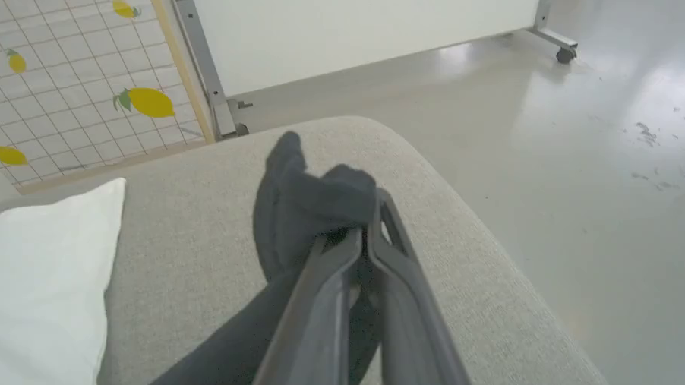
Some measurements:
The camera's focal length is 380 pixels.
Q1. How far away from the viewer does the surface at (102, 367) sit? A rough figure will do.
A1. The surface at (102, 367) appears at a camera distance of 273 millimetres.

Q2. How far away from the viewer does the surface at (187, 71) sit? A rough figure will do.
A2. The surface at (187, 71) appears at a camera distance of 846 millimetres.

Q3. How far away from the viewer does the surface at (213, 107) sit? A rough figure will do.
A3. The surface at (213, 107) appears at a camera distance of 1055 millimetres.

